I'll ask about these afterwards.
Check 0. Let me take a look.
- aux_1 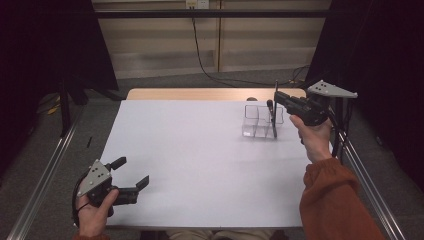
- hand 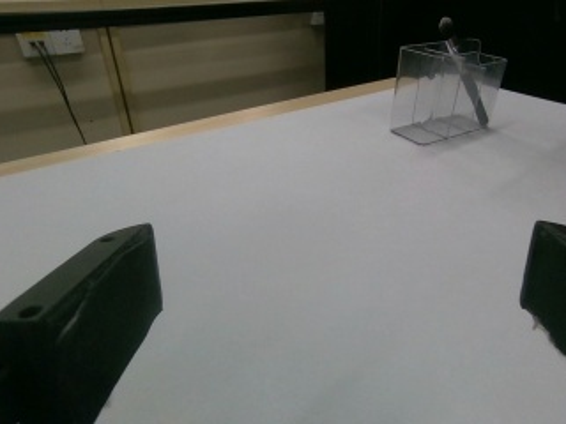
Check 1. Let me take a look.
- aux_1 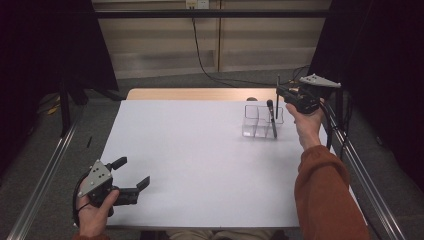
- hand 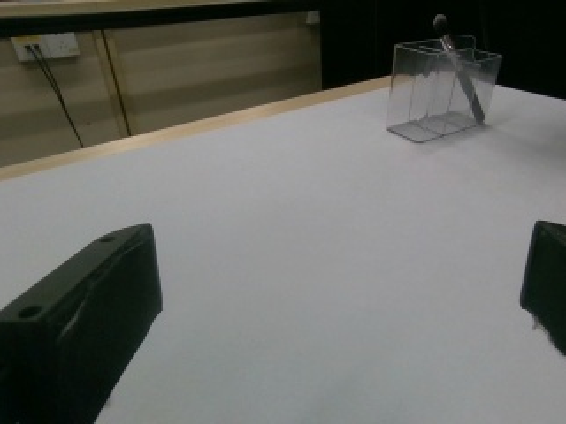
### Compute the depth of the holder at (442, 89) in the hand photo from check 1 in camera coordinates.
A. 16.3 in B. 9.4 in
A. 16.3 in

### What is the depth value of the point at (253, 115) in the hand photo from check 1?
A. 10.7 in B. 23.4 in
B. 23.4 in

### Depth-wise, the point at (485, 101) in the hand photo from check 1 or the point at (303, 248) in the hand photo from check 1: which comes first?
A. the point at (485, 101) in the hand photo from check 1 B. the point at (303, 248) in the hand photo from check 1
B. the point at (303, 248) in the hand photo from check 1

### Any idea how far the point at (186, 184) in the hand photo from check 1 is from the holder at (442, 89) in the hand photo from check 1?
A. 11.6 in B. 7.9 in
A. 11.6 in

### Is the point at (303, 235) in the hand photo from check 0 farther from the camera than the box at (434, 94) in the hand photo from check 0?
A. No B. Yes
A. No

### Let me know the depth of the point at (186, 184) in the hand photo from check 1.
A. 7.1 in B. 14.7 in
B. 14.7 in

